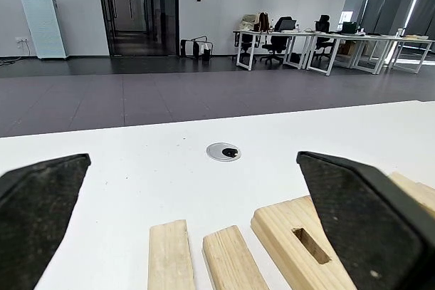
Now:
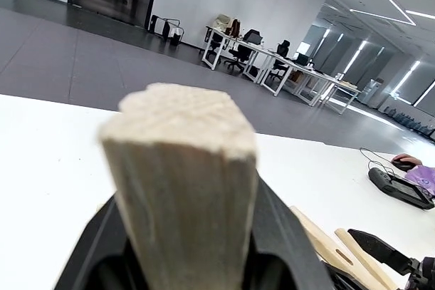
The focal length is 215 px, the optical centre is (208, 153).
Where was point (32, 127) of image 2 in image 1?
hidden
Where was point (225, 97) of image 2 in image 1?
moved
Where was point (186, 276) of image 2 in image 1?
out of view
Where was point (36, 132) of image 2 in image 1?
hidden
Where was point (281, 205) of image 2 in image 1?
on the gripper
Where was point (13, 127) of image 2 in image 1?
hidden
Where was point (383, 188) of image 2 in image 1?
out of view
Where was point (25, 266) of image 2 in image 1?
out of view
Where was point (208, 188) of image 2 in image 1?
moved
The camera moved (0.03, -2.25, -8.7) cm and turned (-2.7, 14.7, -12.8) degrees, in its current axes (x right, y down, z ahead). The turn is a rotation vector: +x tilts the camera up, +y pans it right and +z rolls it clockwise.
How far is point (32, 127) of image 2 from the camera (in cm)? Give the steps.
Match in image 1: hidden, so can't triangulate
Depth by eye ≈ 34.4 cm
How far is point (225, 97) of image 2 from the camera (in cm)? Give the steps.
Match in image 1: it moved, so can't triangulate
Depth by eye ≈ 7.3 cm
